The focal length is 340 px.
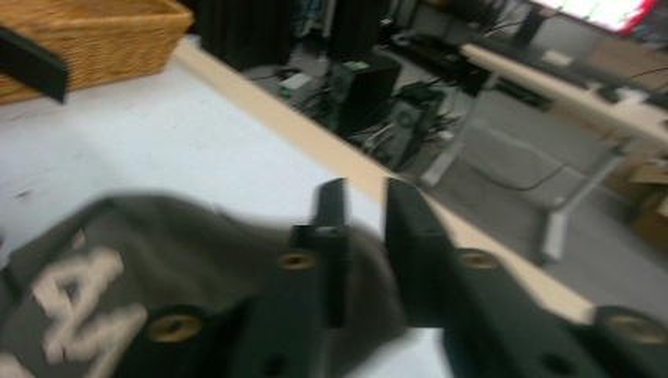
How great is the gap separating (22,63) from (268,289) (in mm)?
194

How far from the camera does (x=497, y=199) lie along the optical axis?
5.455 feet

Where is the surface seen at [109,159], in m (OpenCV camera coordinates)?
(-0.219, -0.028, 0.332)

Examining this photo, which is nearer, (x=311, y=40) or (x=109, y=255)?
(x=109, y=255)

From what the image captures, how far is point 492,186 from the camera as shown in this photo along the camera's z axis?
1.74 m

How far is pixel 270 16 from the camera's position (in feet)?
6.17

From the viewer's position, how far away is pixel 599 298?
1.32 meters

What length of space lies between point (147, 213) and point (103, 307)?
82 mm

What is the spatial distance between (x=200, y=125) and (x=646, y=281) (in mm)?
1902

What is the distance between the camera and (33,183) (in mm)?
290

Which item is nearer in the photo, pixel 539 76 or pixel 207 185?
pixel 207 185

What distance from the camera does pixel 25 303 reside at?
22.1cm

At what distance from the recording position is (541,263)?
1390 mm

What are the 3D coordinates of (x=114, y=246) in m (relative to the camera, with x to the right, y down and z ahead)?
(-0.170, 0.045, 0.264)

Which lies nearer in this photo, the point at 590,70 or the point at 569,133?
the point at 590,70

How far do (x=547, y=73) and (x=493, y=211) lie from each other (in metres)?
0.66

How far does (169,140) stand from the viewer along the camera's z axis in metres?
0.38

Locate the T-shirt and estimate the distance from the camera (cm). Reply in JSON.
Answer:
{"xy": [181, 252], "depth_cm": 27.5}
